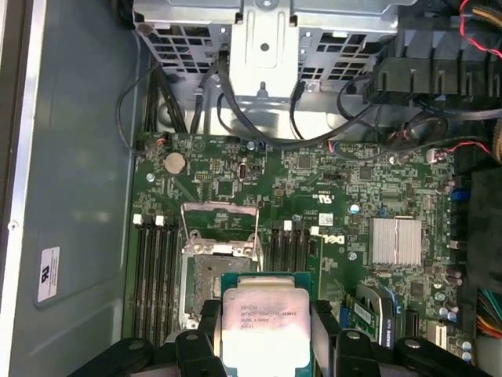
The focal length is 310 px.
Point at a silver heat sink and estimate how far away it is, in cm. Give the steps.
Pixel: (398, 239)
Edges: (369, 241), (421, 242)
Apparent size = √((421 − 369)² + (242 − 241)²) = 52 px
True size ≈ 4.6 cm
Depth = focal length × true size ÷ apparent size = 310 × 4.6 ÷ 52 = 27.4 cm
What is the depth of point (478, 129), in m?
0.27
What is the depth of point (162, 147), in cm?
29.9
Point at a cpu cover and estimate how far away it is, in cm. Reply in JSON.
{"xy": [222, 209], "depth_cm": 29.4}
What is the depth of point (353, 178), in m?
0.29
